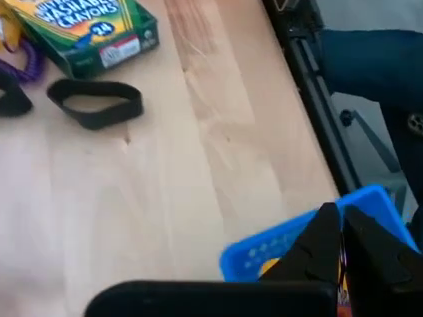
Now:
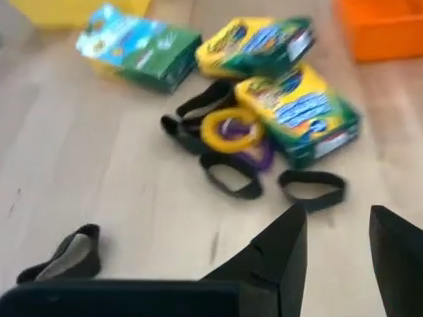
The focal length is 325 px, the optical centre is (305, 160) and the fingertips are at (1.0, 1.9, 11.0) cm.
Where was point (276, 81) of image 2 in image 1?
out of view
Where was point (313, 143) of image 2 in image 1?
[96, 48]
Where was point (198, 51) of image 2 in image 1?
out of view
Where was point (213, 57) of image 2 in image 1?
out of view
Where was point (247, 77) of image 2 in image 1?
out of view
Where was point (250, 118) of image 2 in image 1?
out of view
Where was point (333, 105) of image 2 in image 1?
[121, 6]
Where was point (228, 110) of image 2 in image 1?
out of view
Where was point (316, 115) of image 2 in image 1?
[98, 16]
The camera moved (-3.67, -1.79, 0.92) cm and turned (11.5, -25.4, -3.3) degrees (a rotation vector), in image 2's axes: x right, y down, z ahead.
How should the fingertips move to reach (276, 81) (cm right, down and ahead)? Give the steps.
In image 1: out of view, so can't triangulate
Estimated depth ≈ 29.9 cm
Right of the camera = (x - centre x) * depth / focal length = (276 - 305) * 29.9 / 325 = -2.7 cm
Down from the camera = (y - centre y) * depth / focal length = (81 - 160) * 29.9 / 325 = -7.3 cm
From the fingertips = (right, down, depth) - fingertips = (-2.7, -7.3, 29.9) - (1.0, 1.9, 11.0) = (-3.7, -9.2, 18.9) cm
Would closing now pinch that exact spot? no
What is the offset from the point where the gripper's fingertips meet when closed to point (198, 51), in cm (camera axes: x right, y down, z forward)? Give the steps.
In image 1: out of view, so can't triangulate
Estimated depth ≈ 31.6 cm
Right of the camera = (x - centre x) * depth / focal length = (198 - 305) * 31.6 / 325 = -10.4 cm
Down from the camera = (y - centre y) * depth / focal length = (51 - 160) * 31.6 / 325 = -10.6 cm
From the fingertips = (right, down, depth) - fingertips = (-10.4, -10.6, 31.6) - (1.0, 1.9, 11.0) = (-11.4, -12.5, 20.6) cm
Would closing now pinch that exact spot? no
